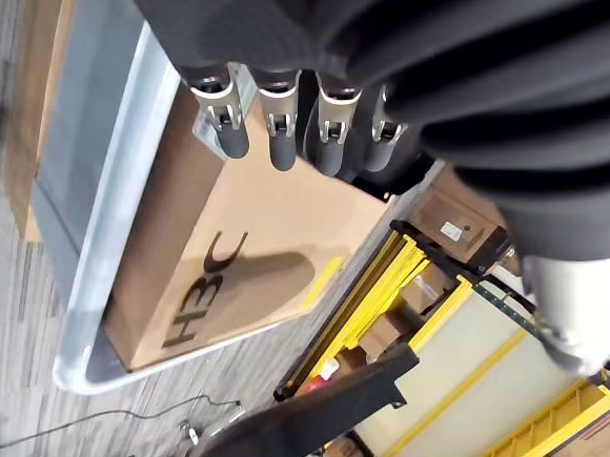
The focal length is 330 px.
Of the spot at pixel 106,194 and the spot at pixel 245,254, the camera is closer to the spot at pixel 106,194.
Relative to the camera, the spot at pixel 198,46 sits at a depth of 8cm.
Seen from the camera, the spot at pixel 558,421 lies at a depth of 136cm.
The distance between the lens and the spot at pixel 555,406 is 152cm.
